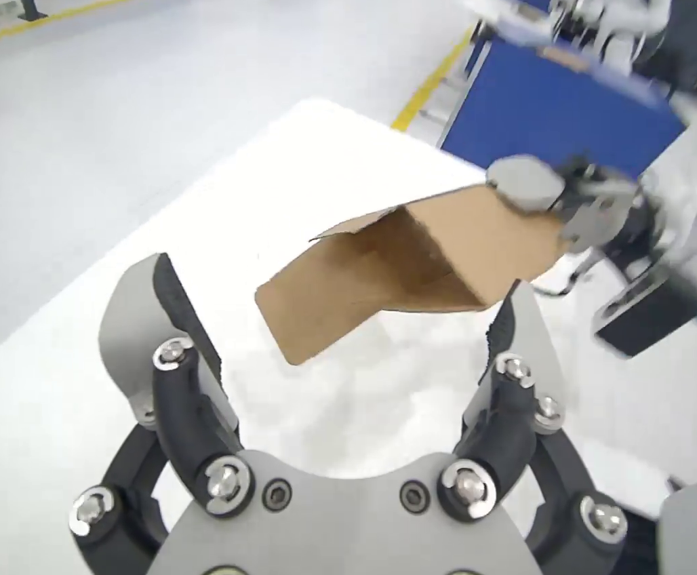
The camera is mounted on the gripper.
Measured from the camera, the spot at (x=508, y=366) is 3.4 inches away.
Straight-line distance, the spot at (x=550, y=156) to the spot at (x=508, y=366): 45.9 inches.
The spot at (x=146, y=77) and the spot at (x=198, y=440) are 89.4 inches apart.
In the depth comparison of the spot at (x=5, y=45) and the spot at (x=313, y=123), the closer one is the spot at (x=313, y=123).
The spot at (x=494, y=159) and the spot at (x=146, y=77) differ in depth, and the closer of them is the spot at (x=494, y=159).
The direct distance between the spot at (x=5, y=45) and the spot at (x=313, y=123) works out to 93.6 inches.
Of the spot at (x=198, y=440) and the spot at (x=550, y=156), the one sitting further away is the spot at (x=550, y=156).
